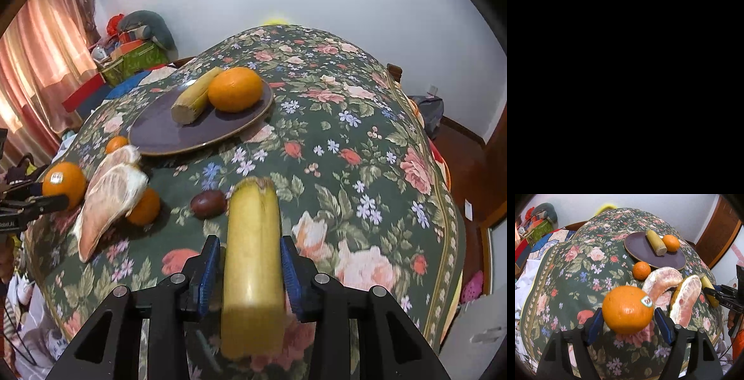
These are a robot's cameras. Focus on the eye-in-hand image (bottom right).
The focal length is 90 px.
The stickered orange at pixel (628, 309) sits eight centimetres from the camera.
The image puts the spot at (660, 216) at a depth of one hundred thirteen centimetres.
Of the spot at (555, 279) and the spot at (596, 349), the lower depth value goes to the spot at (596, 349).
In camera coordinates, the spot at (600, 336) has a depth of ten centimetres.
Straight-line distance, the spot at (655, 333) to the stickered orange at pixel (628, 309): seven centimetres.
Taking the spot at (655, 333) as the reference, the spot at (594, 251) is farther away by seven centimetres.
